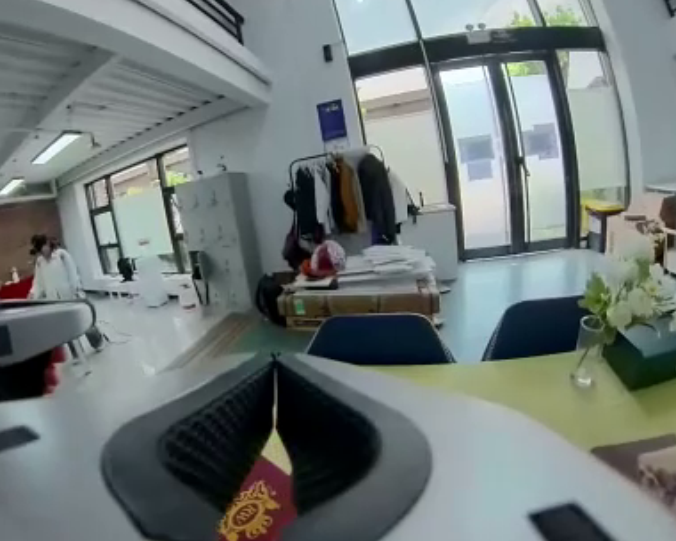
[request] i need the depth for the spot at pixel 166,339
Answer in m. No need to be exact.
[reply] The camera is 2.70 m from the spot at pixel 166,339.
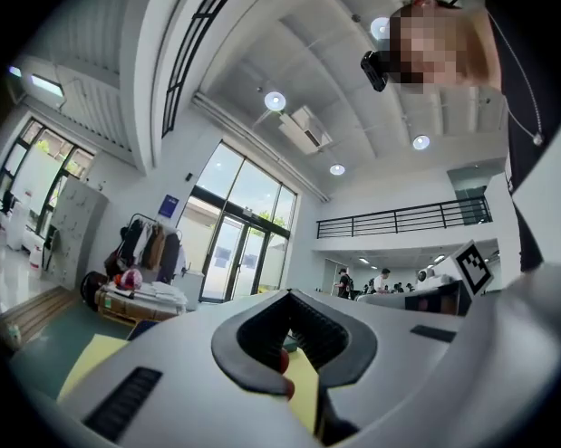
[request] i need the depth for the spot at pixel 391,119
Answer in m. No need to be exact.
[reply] The camera is 3.00 m from the spot at pixel 391,119.
